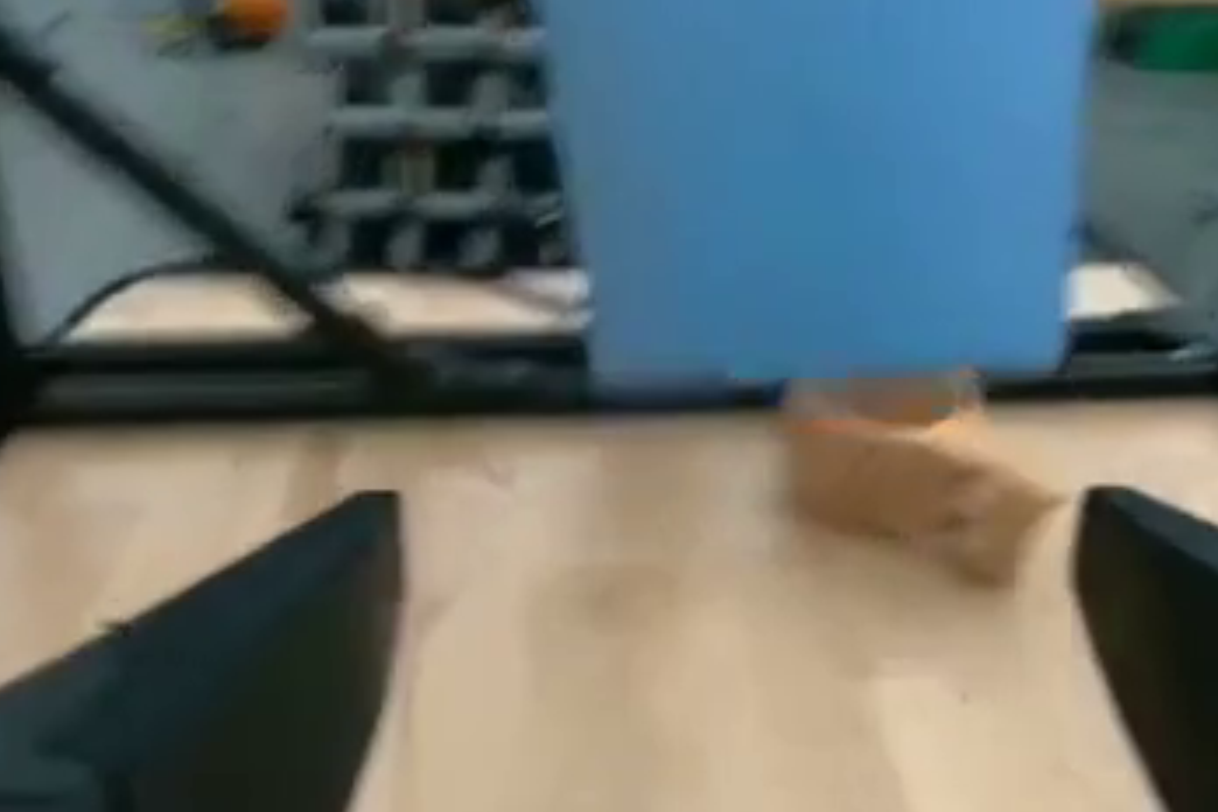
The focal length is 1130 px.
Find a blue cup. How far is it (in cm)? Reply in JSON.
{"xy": [799, 26], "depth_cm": 11.6}
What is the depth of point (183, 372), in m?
0.646
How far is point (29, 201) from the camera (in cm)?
295.2
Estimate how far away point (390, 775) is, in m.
0.425
